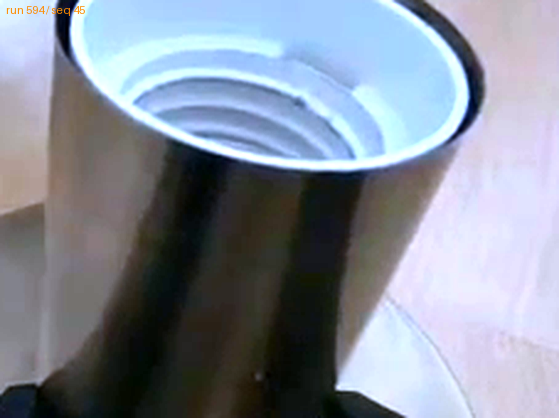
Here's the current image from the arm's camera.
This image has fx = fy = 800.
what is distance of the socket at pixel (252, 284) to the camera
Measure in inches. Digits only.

3.2

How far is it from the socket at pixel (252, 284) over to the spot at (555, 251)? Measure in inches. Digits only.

5.5

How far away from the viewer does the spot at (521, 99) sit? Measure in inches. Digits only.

10.1

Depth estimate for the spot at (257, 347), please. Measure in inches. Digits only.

3.4

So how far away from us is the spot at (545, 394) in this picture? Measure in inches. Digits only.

6.7

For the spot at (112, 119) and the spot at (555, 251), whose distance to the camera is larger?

spot at (555, 251)

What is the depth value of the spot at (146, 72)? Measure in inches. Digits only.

3.6

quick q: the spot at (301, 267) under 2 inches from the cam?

nope

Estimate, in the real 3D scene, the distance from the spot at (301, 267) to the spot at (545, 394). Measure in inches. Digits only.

4.2

